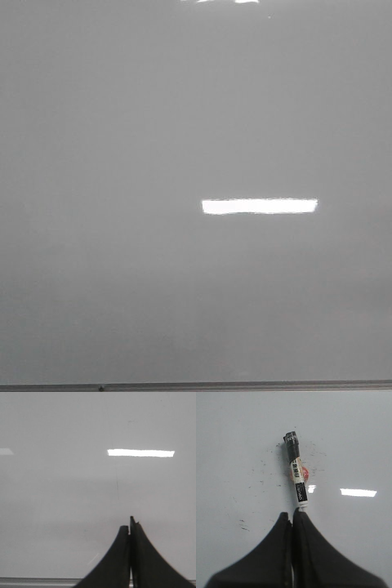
Would lining up on the whiteboard at 60,498 mean heading right?
No
In the direction the gripper is pointing, how far off is the whiteboard at 60,498 in inches?
7.4
